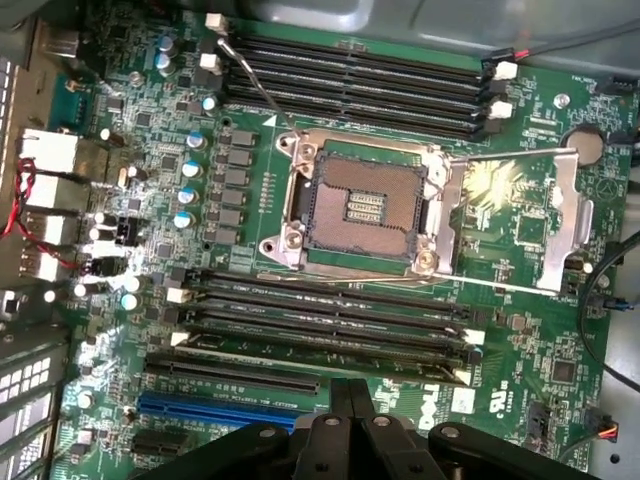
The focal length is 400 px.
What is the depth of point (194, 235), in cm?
20.8
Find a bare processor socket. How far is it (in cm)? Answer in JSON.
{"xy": [364, 206], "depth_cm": 21.1}
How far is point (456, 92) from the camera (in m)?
0.21
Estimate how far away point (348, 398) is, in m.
0.13
